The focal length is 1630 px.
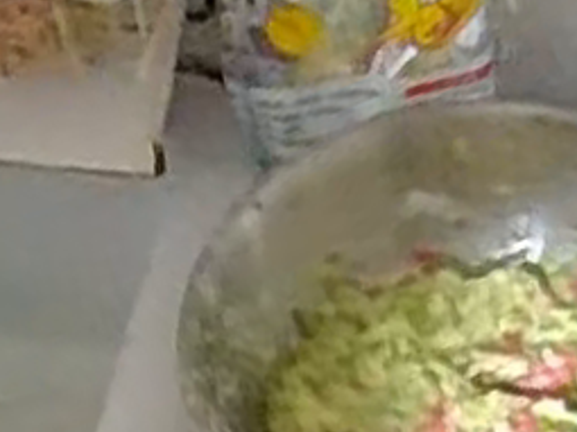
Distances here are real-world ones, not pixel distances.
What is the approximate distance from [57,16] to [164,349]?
0.409 ft

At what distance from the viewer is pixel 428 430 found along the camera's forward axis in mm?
603

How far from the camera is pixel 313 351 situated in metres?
0.632

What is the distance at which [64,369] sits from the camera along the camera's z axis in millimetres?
808

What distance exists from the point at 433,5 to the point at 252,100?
0.081 metres

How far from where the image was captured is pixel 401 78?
0.632 m

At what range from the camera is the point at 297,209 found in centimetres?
63.8

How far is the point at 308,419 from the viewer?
0.601 metres

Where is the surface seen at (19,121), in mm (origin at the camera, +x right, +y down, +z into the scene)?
(-105, -37, 633)

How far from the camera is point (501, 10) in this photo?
62.0 cm

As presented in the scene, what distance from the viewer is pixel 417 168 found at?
2.124 ft

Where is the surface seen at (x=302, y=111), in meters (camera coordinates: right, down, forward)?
(0.005, -0.041, 0.637)

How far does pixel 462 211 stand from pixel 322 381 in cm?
9.4

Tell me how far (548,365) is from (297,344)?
98 mm

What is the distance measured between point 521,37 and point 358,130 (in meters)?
0.073

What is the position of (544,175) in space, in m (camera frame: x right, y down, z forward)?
(0.103, -0.016, 0.655)

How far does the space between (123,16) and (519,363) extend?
0.196 meters

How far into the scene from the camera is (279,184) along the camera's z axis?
631mm
